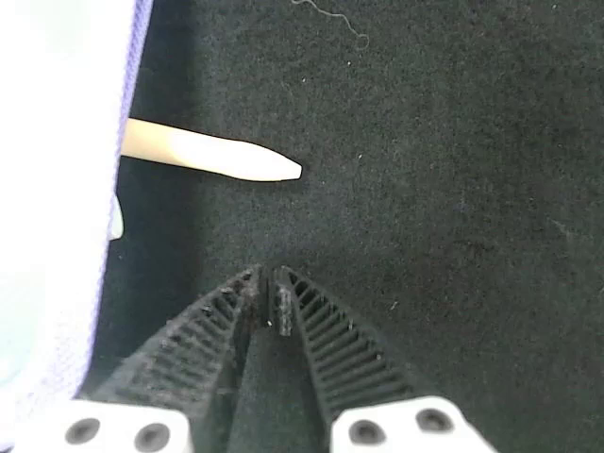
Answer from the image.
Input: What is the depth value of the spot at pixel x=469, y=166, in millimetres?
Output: Approx. 174 mm.
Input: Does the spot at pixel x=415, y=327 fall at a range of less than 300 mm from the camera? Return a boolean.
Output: True
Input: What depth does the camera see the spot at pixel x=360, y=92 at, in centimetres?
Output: Approx. 17.1 cm.
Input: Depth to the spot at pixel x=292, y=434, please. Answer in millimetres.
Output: Approx. 158 mm.
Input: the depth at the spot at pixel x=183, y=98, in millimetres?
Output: Approx. 164 mm.
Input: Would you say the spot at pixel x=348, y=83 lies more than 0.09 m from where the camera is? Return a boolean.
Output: True
